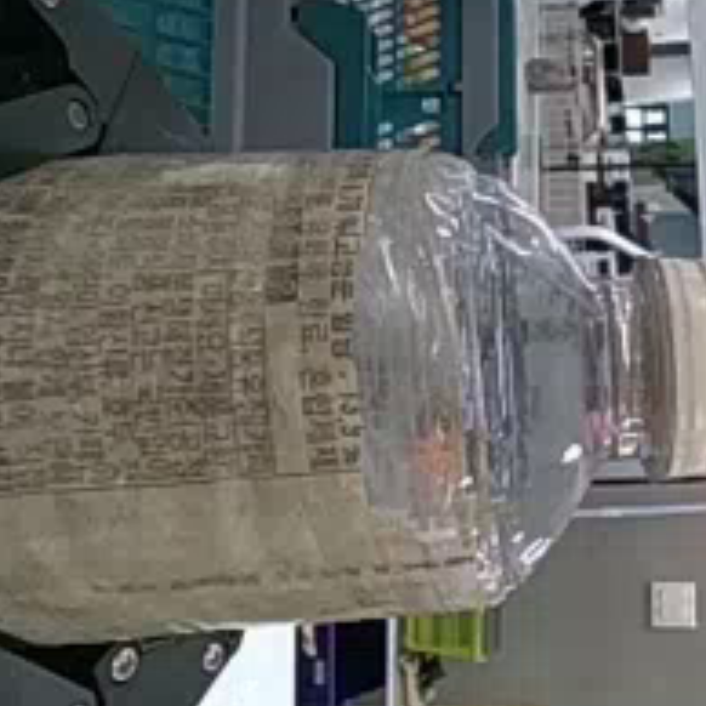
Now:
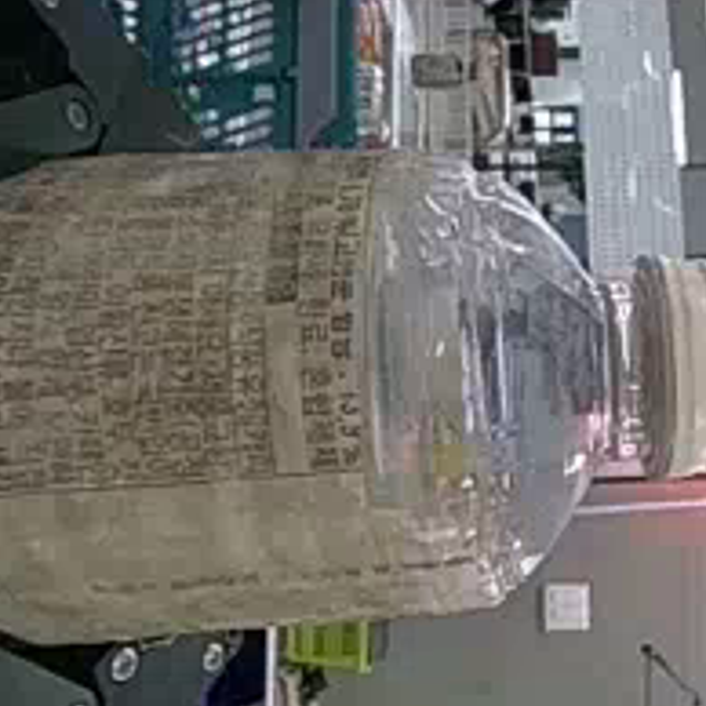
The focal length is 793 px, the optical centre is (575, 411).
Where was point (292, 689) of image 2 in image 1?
[411, 677]
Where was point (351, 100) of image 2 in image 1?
[512, 110]
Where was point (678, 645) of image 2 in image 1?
out of view
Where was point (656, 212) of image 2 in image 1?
out of view
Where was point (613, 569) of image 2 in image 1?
out of view
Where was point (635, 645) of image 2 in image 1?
out of view
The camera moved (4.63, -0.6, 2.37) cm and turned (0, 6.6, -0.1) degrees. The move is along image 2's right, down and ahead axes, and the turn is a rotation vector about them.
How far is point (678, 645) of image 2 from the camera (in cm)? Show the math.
In image 1: out of view, so can't triangulate
Estimated depth ≈ 222.3 cm
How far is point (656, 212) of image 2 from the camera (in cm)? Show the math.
In image 1: out of view, so can't triangulate
Estimated depth ≈ 163.6 cm
